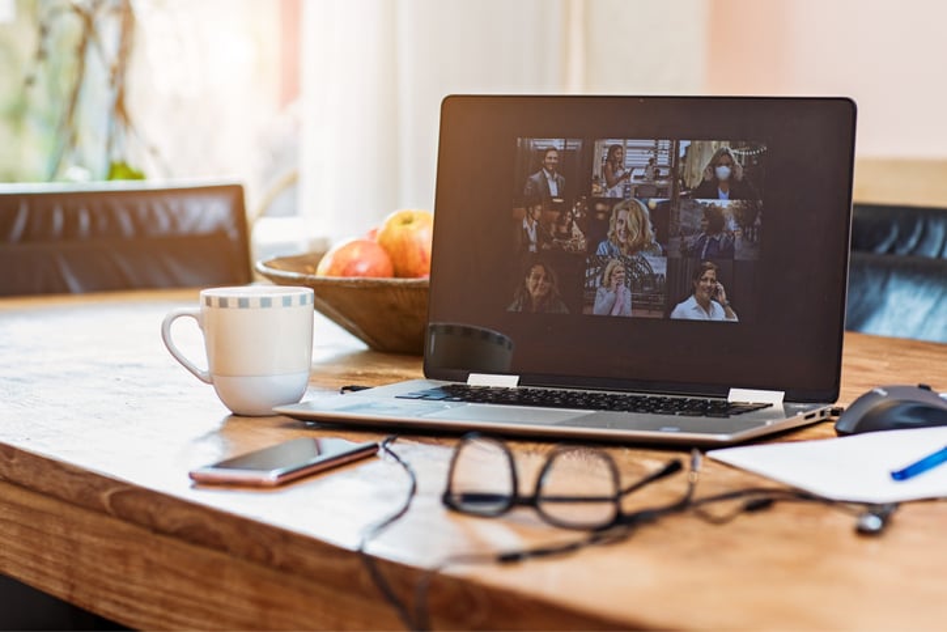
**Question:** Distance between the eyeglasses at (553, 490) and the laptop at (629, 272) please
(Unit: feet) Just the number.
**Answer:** 1.0

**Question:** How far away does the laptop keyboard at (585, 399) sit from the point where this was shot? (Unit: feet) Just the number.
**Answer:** 4.7

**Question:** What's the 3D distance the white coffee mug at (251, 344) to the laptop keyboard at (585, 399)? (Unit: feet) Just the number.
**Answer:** 0.9

